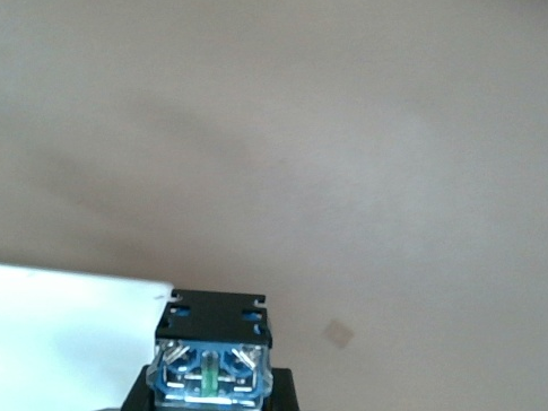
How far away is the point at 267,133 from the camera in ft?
1.613

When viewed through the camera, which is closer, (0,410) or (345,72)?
(0,410)

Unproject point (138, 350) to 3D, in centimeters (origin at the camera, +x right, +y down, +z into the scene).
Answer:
(-9.9, 10.6, 30.7)

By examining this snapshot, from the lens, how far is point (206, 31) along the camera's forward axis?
0.496 metres

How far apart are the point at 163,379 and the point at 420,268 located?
40.9cm

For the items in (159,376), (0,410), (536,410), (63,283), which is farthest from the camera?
(536,410)

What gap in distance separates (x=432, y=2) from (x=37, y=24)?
44.3 cm

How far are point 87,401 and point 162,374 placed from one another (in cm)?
24.7

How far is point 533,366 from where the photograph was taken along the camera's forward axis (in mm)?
481

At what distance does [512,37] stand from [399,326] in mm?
333

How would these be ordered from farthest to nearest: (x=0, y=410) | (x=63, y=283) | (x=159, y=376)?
1. (x=0, y=410)
2. (x=63, y=283)
3. (x=159, y=376)

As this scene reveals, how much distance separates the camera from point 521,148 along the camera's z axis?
0.486m

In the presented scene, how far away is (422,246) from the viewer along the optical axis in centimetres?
48.6

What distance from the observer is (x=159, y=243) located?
0.491 metres

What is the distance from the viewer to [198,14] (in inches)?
19.55

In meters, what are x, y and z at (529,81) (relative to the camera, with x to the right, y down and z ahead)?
(0.271, -0.131, 0.487)

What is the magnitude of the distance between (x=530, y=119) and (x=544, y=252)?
5.66 inches

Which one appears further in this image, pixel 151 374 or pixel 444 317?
pixel 444 317

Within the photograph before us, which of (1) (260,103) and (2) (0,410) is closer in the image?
(2) (0,410)

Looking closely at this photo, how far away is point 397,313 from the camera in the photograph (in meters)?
0.485

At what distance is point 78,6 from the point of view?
1.638 ft

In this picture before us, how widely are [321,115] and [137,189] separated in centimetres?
22.2

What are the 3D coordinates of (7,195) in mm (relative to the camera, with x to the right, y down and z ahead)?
(-314, -12, 495)
